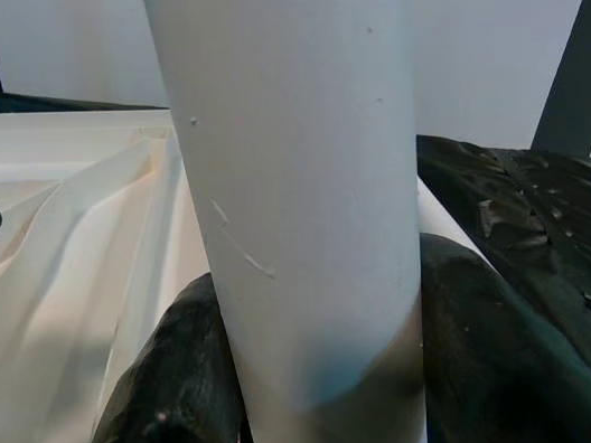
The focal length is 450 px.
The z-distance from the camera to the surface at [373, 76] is 5.7cm.
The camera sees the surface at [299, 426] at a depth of 7.1cm.
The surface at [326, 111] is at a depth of 5.6cm.
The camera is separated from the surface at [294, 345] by 6.5cm.
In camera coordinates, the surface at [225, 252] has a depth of 6.4cm.
